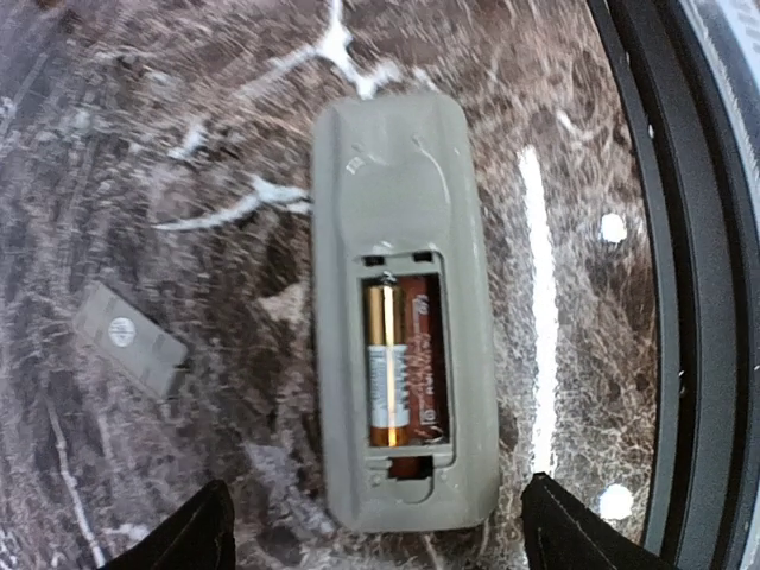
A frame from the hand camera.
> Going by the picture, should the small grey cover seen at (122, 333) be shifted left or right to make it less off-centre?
Right.
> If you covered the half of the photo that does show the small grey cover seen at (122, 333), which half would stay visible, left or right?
Right.
